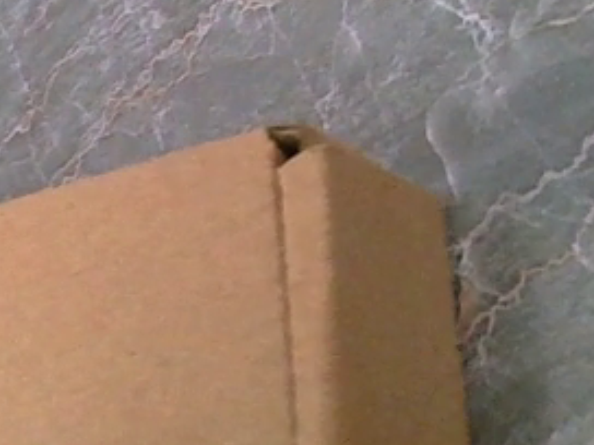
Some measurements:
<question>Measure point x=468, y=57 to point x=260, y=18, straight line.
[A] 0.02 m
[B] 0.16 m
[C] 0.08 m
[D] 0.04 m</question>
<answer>[D]</answer>
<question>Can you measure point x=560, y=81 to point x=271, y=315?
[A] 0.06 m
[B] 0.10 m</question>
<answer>[A]</answer>
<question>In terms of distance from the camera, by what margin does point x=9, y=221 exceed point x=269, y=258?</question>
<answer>0.02 m</answer>
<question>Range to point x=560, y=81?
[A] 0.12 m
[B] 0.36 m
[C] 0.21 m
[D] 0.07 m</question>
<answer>[A]</answer>
